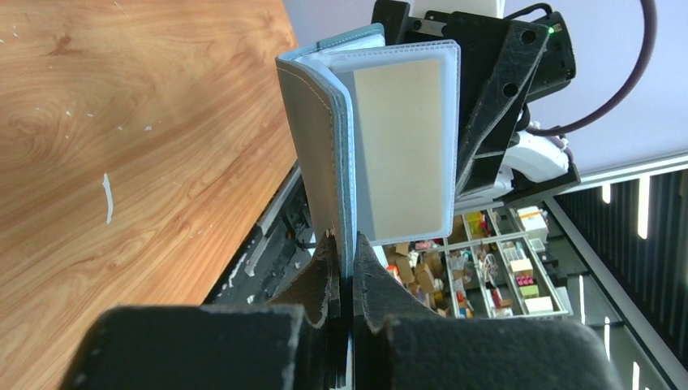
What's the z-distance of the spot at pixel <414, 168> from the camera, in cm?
Around 14.5cm
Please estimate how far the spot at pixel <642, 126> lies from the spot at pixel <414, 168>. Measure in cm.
Around 78.9cm
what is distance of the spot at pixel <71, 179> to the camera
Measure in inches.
Around 8.2in
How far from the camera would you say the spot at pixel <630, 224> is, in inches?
Around 150.9in
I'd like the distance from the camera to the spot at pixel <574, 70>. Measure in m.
Around 0.274m
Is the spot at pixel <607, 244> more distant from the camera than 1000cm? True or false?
False
